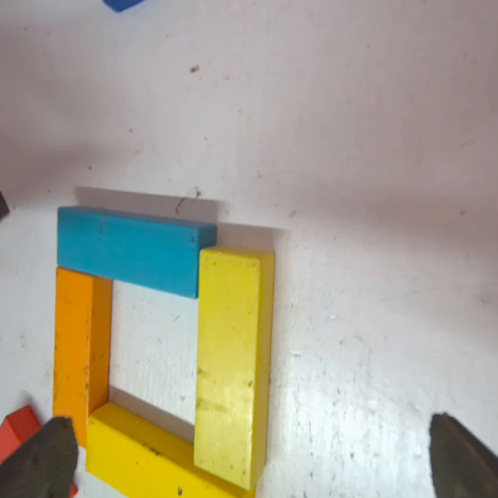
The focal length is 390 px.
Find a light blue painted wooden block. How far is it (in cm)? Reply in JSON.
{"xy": [134, 253], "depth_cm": 18.3}
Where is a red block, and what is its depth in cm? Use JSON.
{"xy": [15, 429], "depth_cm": 23.6}
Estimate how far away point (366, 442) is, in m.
0.153
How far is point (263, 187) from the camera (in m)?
0.168
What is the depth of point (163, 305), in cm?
19.6
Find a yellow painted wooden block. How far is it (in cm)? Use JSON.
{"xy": [229, 363], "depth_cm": 16.3}
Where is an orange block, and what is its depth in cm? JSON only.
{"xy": [79, 346], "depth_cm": 20.5}
